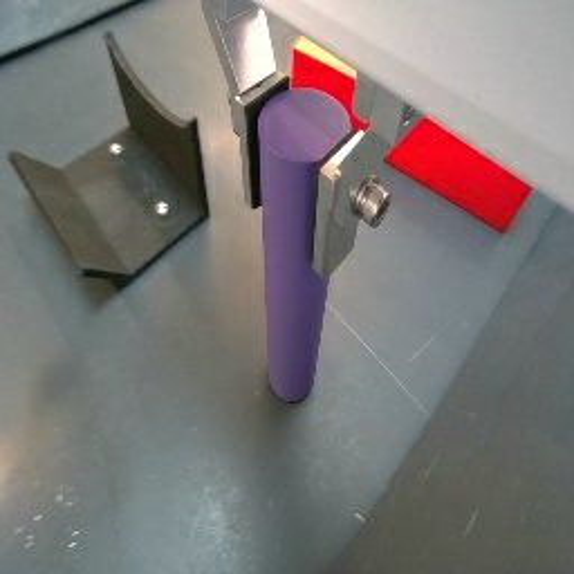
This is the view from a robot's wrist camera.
**Give the depth of pixel (451, 359) relative to the camera.
A. 0.170 m
B. 0.076 m
C. 0.254 m
D. 0.114 m**
C

**Tell me the distance from the viewpoint to pixel (131, 34).
A. 0.422 m
B. 0.263 m**
A

**Under 0.2 m from the camera, pixel (433, 198)?
A. Yes
B. No**
B

**Compute the depth of pixel (66, 153) in camera coordinates.
A. 0.154 m
B. 0.707 m
C. 0.330 m
D. 1.516 m**
C

